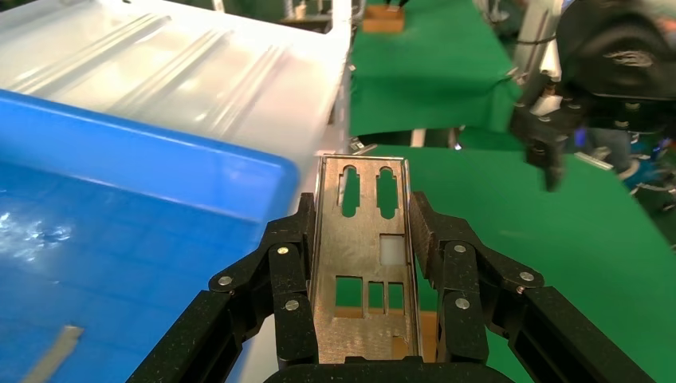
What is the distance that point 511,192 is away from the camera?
60.7 cm

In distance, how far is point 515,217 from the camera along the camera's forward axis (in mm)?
568

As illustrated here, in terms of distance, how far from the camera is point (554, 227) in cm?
55.2
